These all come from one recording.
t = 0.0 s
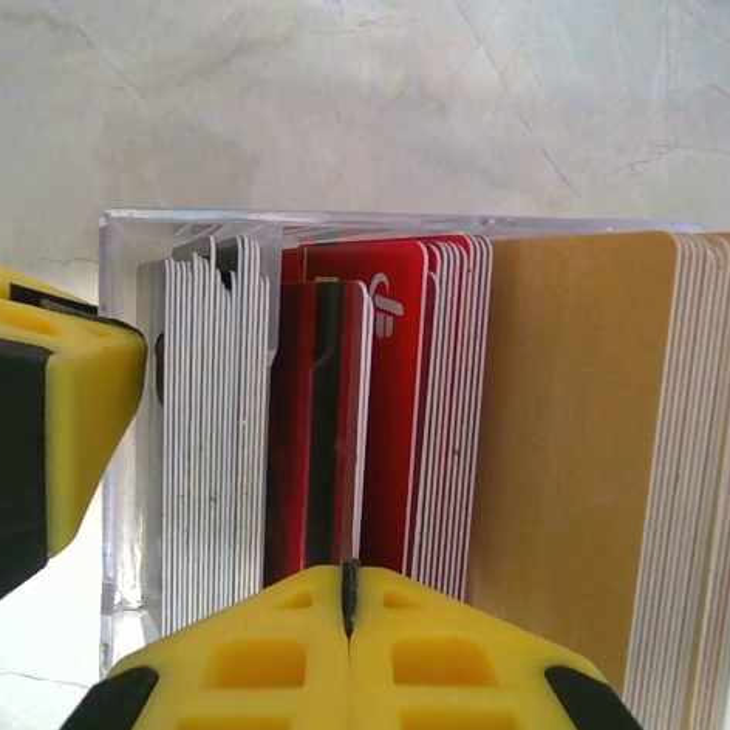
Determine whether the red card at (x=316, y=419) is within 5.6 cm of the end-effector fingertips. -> yes
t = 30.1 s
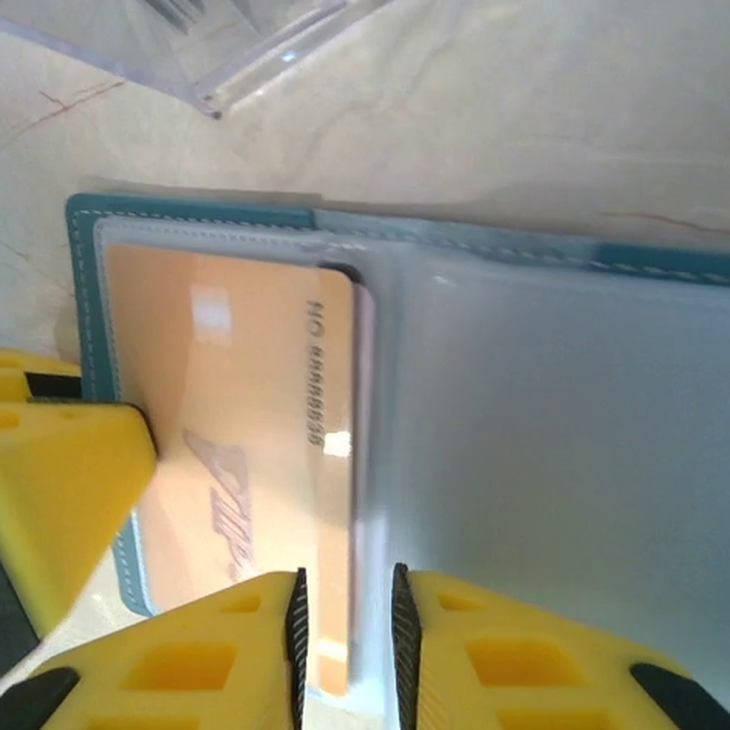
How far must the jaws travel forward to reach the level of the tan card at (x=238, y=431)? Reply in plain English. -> Along the gripper's pointing direction, the tan card at (x=238, y=431) lies ahead of the fingertips by 3.0 cm.
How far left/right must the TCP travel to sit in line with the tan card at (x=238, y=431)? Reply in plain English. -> Compared with the fingertips, the tan card at (x=238, y=431) sits off to the side by 2.1 cm left.
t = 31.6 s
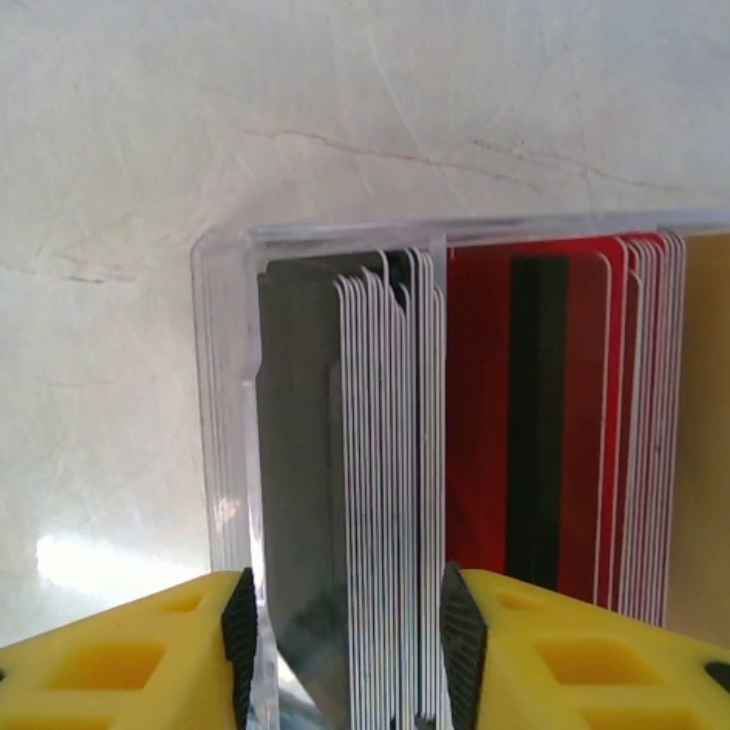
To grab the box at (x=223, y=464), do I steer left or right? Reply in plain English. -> With the gripper as reference, the box at (x=223, y=464) sits to the left.
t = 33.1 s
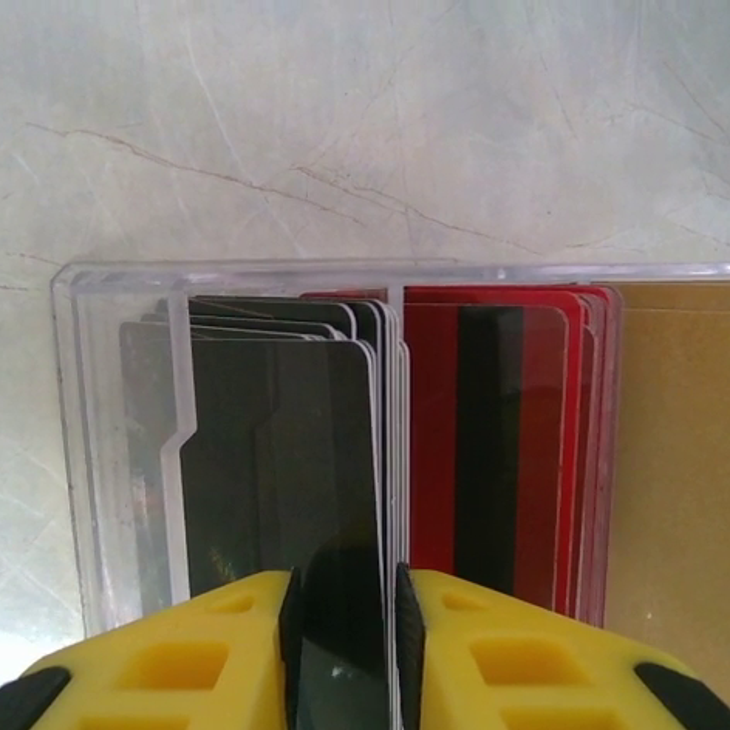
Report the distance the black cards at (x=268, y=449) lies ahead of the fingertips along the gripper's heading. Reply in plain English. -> Looking down the gripper's axis, the fingertips are behind the black cards at (x=268, y=449) by 1.5 cm.
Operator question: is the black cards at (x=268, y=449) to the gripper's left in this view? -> yes
